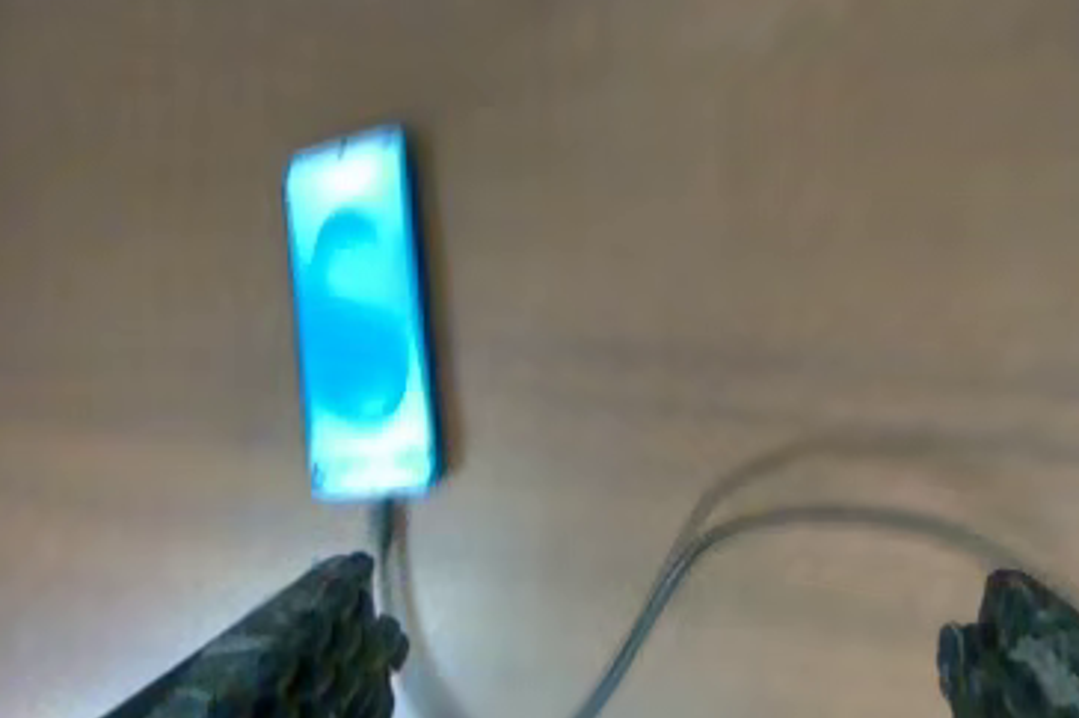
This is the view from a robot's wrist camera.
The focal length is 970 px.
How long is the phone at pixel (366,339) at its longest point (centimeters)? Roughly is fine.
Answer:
~16 centimeters
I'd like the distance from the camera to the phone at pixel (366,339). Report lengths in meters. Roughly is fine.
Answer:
~0.43 meters
